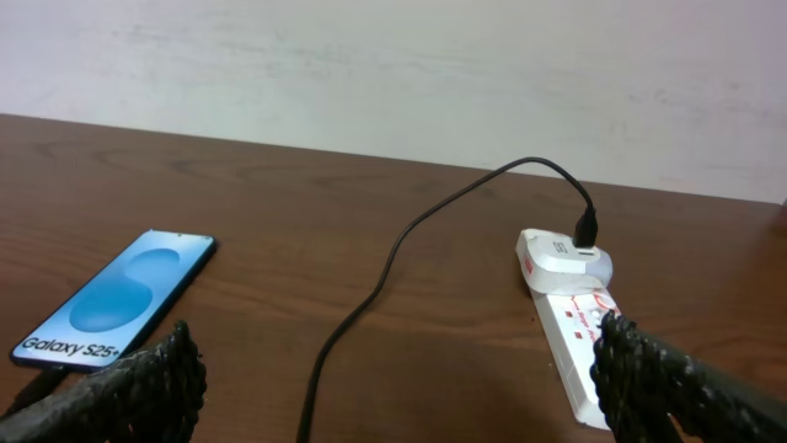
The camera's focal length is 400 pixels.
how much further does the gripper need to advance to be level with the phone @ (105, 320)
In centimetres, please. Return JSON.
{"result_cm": 15.9}
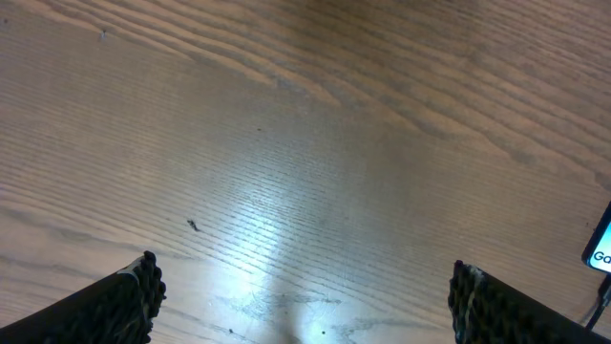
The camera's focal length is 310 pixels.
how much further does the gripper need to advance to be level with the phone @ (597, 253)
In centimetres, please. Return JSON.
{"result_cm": 15.6}
